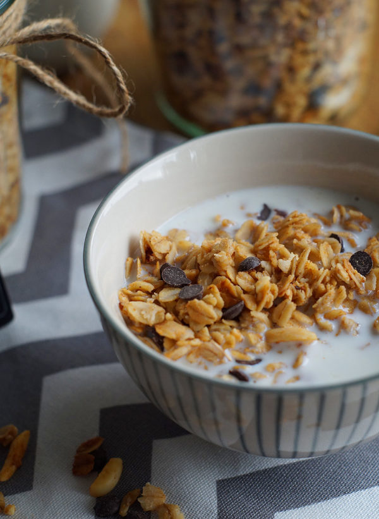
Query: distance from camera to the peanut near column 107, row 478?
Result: 30 cm
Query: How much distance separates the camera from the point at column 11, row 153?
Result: 37 cm
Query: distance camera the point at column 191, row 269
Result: 31 cm
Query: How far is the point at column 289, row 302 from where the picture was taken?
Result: 29 cm
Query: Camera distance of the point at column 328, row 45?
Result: 39 cm
